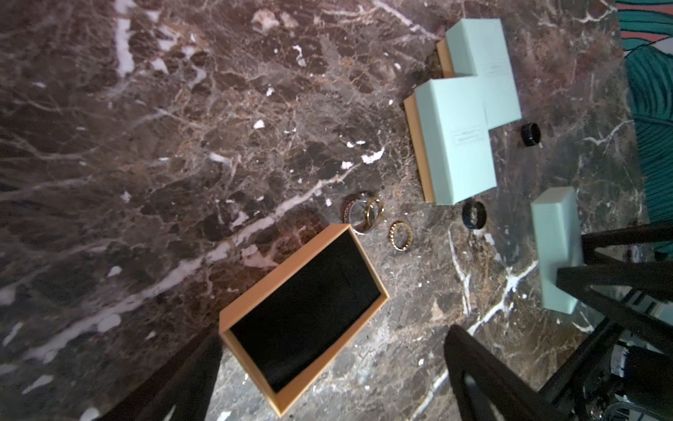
Prompt: Now find how far the point at (x=582, y=312) is from the point at (x=590, y=129). [mm] Format: JSON
Response: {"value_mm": 231}

Prompt: Now find how far the point at (x=342, y=308) is from the point at (x=167, y=307). [mm] Format: JSON
Response: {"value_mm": 86}

Prompt: Now find how far the point at (x=381, y=380) is from the point at (x=54, y=161). [mm] Format: JSON
Response: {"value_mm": 209}

Prompt: Camera distance of the point at (x=381, y=380)? [mm] Format: JSON
Response: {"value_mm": 162}

